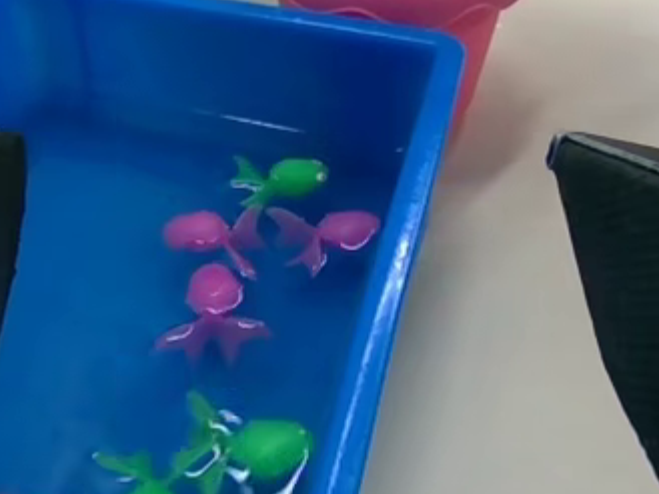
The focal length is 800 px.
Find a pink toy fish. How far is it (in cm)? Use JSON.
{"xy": [345, 231], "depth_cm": 30.2}
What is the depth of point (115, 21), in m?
0.337
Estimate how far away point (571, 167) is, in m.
0.097
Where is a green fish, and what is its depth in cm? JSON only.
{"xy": [295, 177], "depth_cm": 32.1}
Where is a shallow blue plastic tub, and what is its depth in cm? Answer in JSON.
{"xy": [135, 87], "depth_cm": 35.6}
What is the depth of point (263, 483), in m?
0.236
